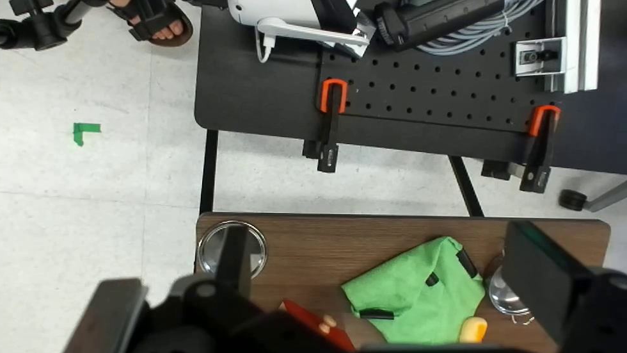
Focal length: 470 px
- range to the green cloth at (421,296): 0.703 meters
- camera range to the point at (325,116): 0.581 meters
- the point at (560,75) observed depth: 0.562 meters
